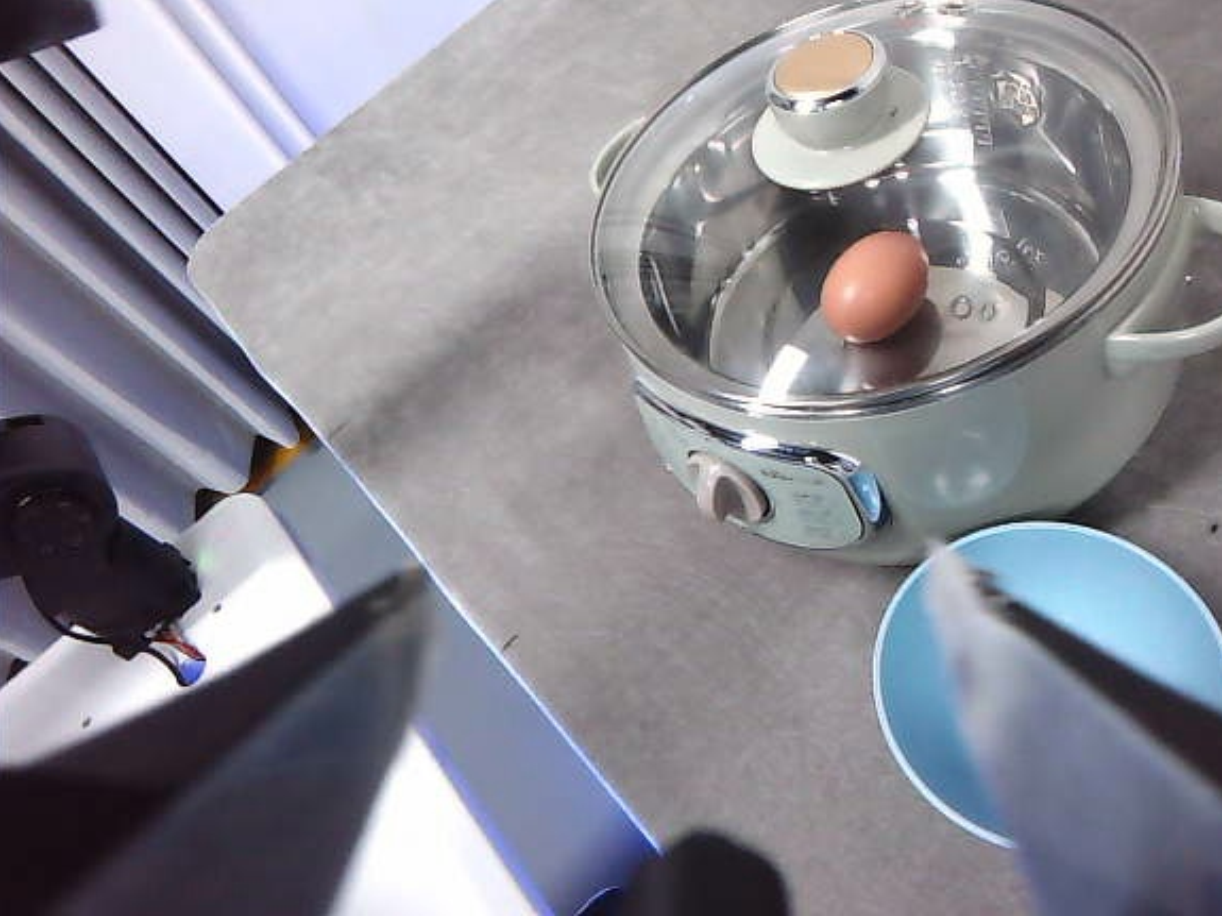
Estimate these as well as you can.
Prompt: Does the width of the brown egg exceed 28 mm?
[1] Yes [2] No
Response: [1]

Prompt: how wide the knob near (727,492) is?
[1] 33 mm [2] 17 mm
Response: [1]

